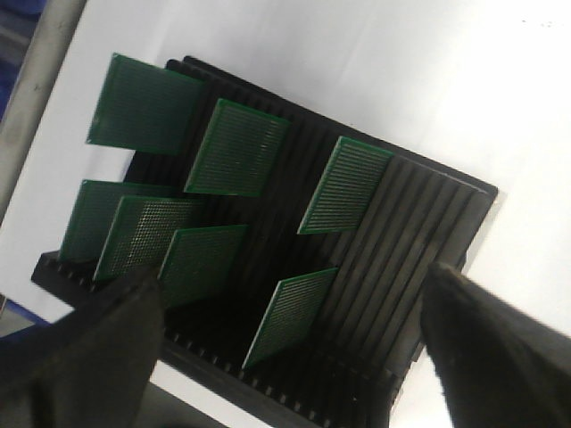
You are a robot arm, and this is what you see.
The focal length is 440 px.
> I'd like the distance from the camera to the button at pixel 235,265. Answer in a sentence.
This image doesn't seem to have a button in it.
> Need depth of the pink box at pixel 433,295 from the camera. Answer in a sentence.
I don't see the pink box anywhere in the frame.
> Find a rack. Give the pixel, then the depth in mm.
420,223, 296 millimetres
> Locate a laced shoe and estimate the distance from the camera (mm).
I can't answer that: there isn't a laced shoe in the photo.
